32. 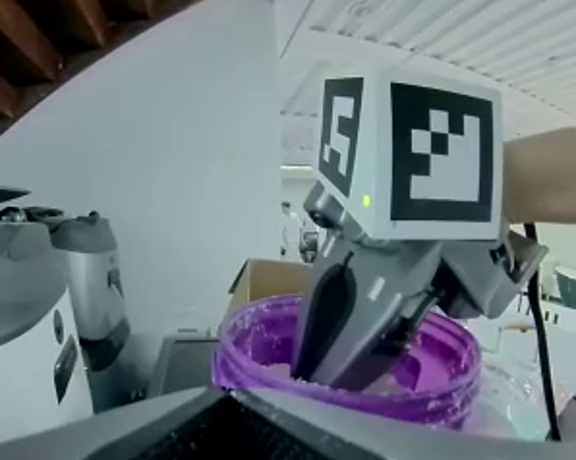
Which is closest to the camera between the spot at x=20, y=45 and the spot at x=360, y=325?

The spot at x=360, y=325

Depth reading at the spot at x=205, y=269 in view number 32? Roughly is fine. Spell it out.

One hundred thirty-nine centimetres

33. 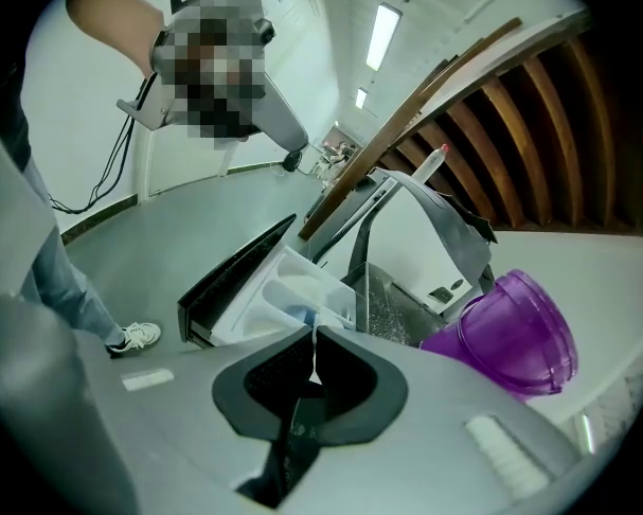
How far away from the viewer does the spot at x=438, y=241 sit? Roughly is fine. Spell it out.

Thirty-eight centimetres

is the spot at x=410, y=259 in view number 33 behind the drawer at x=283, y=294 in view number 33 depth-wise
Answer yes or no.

Yes

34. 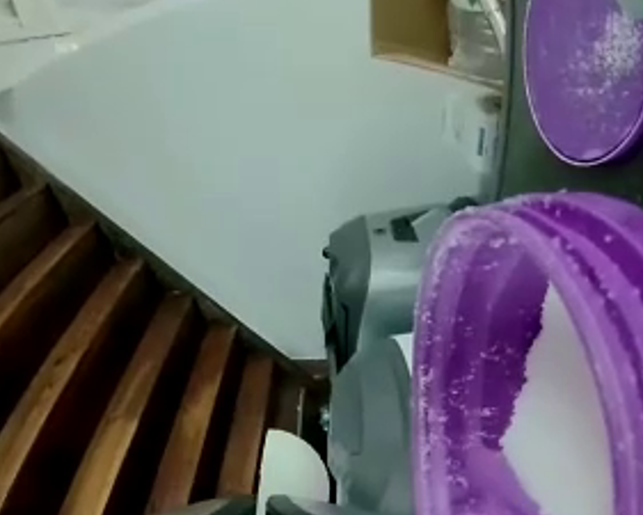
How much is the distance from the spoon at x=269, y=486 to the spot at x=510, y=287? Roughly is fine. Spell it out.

Thirteen centimetres

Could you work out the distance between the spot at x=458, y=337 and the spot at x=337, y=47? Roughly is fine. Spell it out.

One hundred twenty-one centimetres

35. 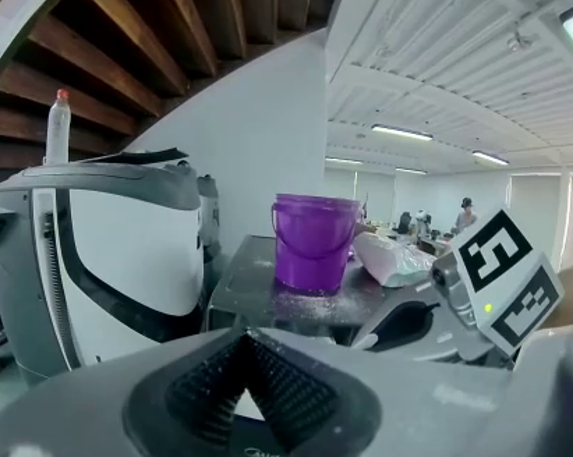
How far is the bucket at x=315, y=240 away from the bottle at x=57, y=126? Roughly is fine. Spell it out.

Seventy-three centimetres

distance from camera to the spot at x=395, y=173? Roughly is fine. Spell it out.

Four hundred sixty-six centimetres

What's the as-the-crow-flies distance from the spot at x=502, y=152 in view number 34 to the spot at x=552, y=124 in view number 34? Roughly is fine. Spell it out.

Twelve centimetres

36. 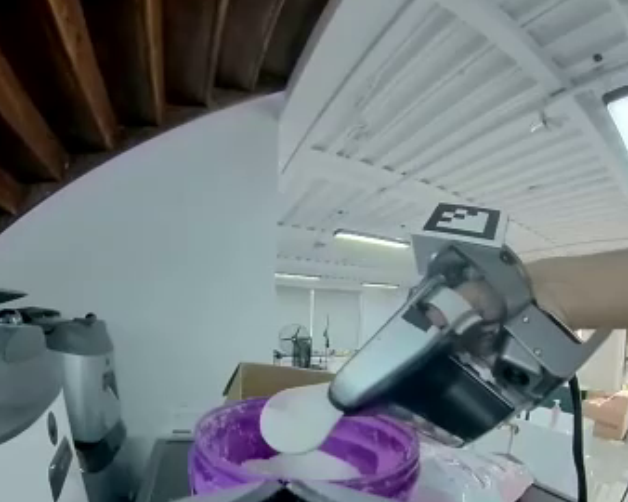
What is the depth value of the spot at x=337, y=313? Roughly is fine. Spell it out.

Five hundred seventy-two centimetres

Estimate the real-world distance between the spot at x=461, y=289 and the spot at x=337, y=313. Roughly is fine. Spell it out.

Five hundred seventy centimetres

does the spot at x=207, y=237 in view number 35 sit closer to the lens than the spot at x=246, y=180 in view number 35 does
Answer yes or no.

Yes

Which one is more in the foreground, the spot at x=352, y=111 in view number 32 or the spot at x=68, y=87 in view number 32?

The spot at x=352, y=111 in view number 32

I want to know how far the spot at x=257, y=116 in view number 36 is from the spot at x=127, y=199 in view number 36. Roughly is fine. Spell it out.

Eighty-seven centimetres

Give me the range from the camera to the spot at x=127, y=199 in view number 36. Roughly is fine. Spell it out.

One hundred twenty-three centimetres

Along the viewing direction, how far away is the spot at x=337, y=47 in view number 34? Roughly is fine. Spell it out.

One hundred twelve centimetres

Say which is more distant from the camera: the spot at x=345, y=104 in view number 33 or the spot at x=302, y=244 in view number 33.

The spot at x=345, y=104 in view number 33

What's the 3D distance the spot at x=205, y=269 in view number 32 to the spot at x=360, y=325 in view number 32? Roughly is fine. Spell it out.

One hundred thirty-three centimetres

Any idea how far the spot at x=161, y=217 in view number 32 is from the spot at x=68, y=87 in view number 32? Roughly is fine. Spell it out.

Seventy-nine centimetres

